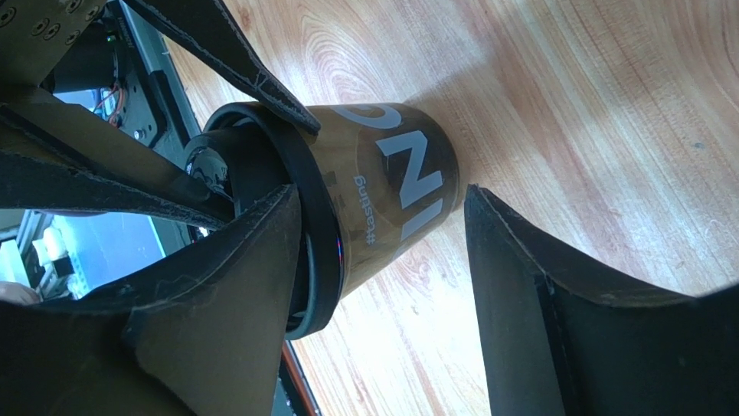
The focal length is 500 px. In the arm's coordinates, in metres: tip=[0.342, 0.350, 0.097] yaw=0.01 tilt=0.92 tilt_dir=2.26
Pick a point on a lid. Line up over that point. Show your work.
Lid: pixel (322, 221)
Going straight down, the gripper lands at: (510, 144)
Gap right in the picture: about -0.012 m
Gap up in the picture: about -0.008 m
Picture right, in the arm's axes = (cos(yaw), sin(yaw)) = (cos(0.01), sin(0.01)) = (1.000, 0.010)
Picture up, in the arm's axes = (-sin(yaw), cos(yaw)) = (-0.010, 1.000)
Move = gap right * picture right + gap up * picture up = -0.012 * (1.000, 0.010) + (-0.008) * (-0.010, 1.000) = (-0.012, -0.008) m
New position = tip + move = (0.342, 0.350) + (-0.012, -0.008) = (0.330, 0.342) m
Length of the move = sqrt((-0.012)^2 + (-0.008)^2) = 0.014 m
Lined up already (within 0.02 m)? 0.014 < 0.02, so yes
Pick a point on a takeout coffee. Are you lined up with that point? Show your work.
Takeout coffee: pixel (406, 175)
Going straight down, the gripper lands at: (510, 144)
Gap right in the picture: about -0.020 m
Gap up in the picture: about -0.006 m
Picture right, in the arm's axes = (cos(yaw), sin(yaw)) = (cos(0.01), sin(0.01)) = (1.000, 0.010)
Picture up, in the arm's axes = (-sin(yaw), cos(yaw)) = (-0.010, 1.000)
Move = gap right * picture right + gap up * picture up = -0.020 * (1.000, 0.010) + (-0.006) * (-0.010, 1.000) = (-0.020, -0.006) m
New position = tip + move = (0.342, 0.350) + (-0.020, -0.006) = (0.322, 0.344) m
Length of the move = sqrt((-0.020)^2 + (-0.006)^2) = 0.021 m
Lined up (within 0.02 m)? 0.021 >= 0.02, so no
